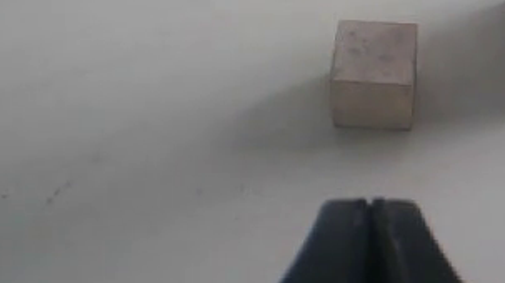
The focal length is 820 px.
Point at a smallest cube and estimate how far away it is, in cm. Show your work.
Position in the image: (374, 64)
Endpoints: (370, 126), (375, 22)
Apparent span = sqrt((375 - 370)^2 + (126 - 22)^2) = 104 px
Physical span ≈ 5.2 cm
Distance = focal length * physical span / apparent span = 820 * 5.2 / 104 = 41.0 cm
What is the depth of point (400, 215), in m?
0.110
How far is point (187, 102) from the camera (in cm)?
42.7
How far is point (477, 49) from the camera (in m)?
0.445
